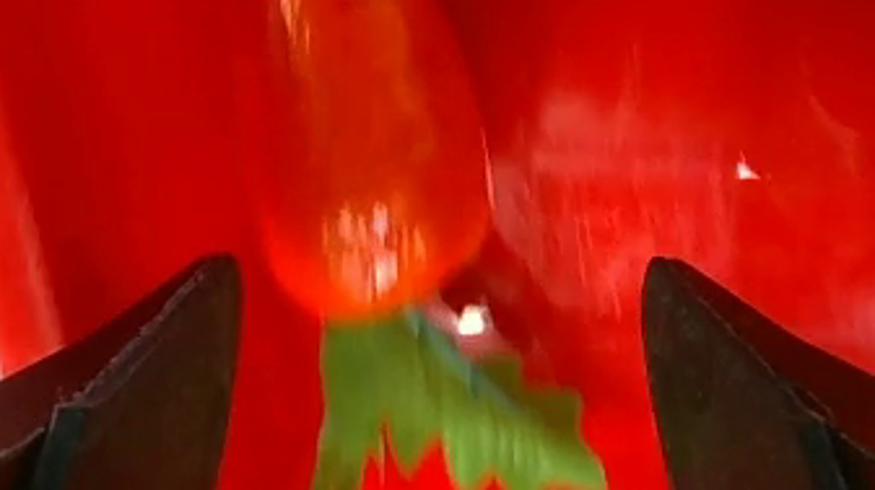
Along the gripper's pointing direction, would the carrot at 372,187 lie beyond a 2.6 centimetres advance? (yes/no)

No

